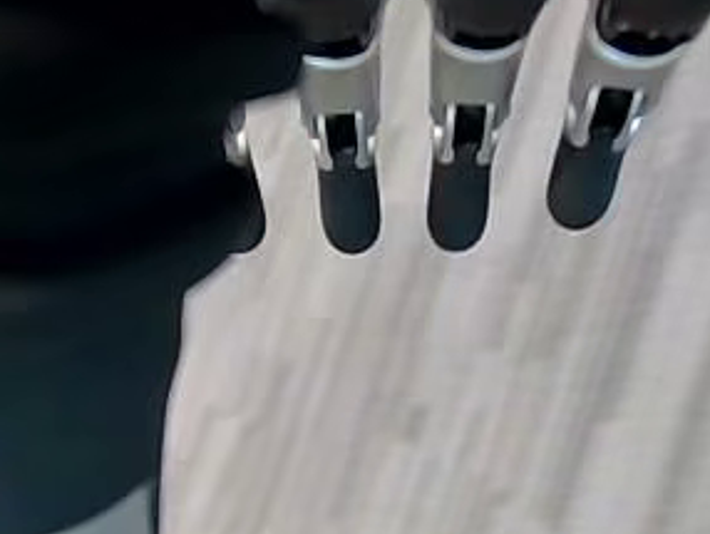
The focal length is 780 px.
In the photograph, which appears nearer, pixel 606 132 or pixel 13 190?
pixel 13 190

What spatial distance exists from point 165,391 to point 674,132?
0.93 meters

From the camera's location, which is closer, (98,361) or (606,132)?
(98,361)

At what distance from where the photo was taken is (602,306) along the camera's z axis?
35.09 inches

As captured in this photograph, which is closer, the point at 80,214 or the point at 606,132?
the point at 80,214

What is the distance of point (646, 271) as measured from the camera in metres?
0.87

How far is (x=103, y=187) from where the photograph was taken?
0.166ft

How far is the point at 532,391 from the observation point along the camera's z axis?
92.1 centimetres

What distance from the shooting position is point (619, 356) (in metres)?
0.85

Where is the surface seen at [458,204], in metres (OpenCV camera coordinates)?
(0.022, -0.013, 0.179)

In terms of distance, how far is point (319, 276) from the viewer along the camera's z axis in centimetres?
137.3

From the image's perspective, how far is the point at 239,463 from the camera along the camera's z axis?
1.36 metres

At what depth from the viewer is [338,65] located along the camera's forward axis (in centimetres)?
13.4

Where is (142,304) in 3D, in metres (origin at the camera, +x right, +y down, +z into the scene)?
(-0.015, 0.003, 0.055)

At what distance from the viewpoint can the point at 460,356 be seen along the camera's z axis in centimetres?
103.4

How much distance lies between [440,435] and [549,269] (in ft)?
0.81

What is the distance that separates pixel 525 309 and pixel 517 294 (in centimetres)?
2.5

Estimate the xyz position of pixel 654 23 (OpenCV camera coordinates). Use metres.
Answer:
(0.042, -0.033, 0.122)

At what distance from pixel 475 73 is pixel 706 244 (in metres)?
0.76

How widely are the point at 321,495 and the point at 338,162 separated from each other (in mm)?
1054

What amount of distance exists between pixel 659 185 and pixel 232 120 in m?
0.90
